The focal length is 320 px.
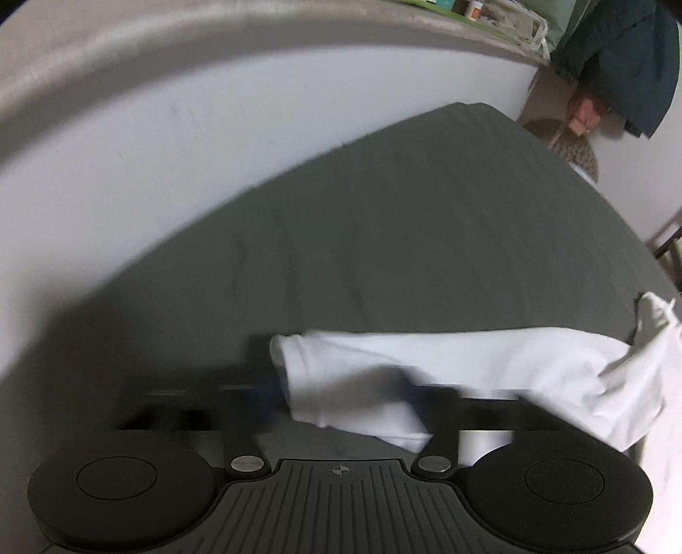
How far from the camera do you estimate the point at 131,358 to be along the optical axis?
16.0cm

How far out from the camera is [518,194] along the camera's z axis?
13.56 inches

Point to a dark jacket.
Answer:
(622,63)

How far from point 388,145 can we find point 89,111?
290 mm

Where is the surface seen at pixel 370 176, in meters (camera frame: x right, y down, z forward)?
(0.030, -0.111, 0.281)

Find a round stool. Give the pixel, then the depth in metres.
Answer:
(571, 144), 1.270 metres

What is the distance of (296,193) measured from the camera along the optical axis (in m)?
0.249

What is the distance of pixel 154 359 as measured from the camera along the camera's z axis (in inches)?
6.44

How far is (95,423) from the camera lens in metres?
0.133

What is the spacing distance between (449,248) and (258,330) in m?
0.169

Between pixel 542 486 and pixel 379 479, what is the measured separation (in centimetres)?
4.0

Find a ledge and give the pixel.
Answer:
[185,27]

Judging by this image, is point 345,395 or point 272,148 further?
point 272,148

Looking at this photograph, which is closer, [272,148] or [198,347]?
[198,347]

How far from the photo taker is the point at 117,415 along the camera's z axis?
141 mm

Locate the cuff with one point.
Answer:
(307,367)

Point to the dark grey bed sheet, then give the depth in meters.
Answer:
[384, 212], 0.260 meters

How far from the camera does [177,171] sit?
246mm

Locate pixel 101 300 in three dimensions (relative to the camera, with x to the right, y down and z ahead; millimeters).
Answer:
(-154, 2, 170)

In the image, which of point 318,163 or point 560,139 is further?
point 560,139

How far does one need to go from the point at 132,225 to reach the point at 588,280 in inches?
18.72

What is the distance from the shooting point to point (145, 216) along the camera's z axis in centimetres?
22.9
